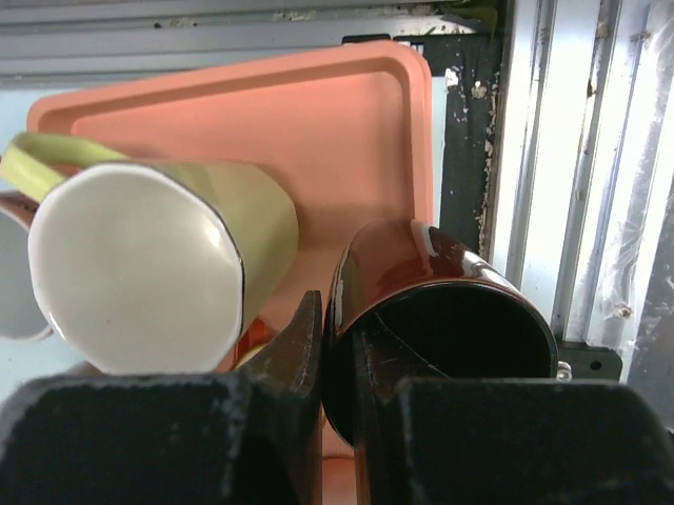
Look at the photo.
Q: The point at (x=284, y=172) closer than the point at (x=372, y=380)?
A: No.
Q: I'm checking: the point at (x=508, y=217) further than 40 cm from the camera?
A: No.
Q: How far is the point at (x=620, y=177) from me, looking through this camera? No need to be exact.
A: It's roughly 22 cm from the lens.
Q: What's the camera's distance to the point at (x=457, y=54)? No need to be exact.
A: Around 24 cm.
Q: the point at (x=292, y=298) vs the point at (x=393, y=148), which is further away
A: The point at (x=292, y=298).
